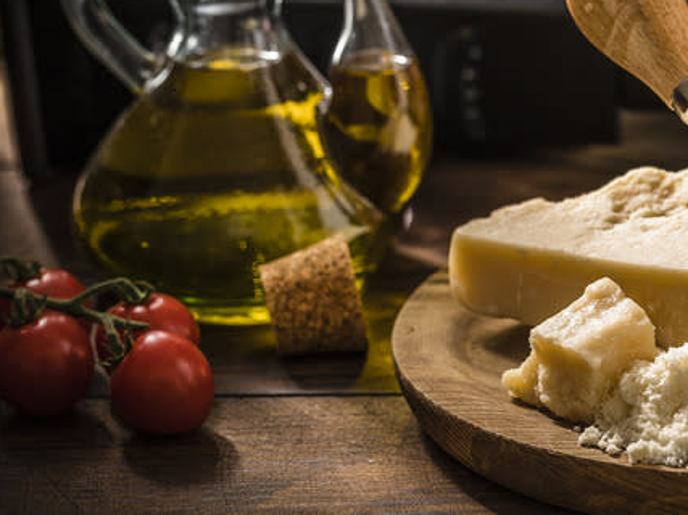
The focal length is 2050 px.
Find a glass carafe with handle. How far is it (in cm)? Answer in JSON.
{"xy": [211, 84], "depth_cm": 66.8}
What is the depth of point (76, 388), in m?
0.609
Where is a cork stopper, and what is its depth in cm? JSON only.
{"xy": [314, 300], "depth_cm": 64.2}
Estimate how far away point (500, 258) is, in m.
0.631
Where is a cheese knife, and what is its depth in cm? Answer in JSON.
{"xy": [675, 66], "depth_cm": 61.2}
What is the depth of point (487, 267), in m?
0.636
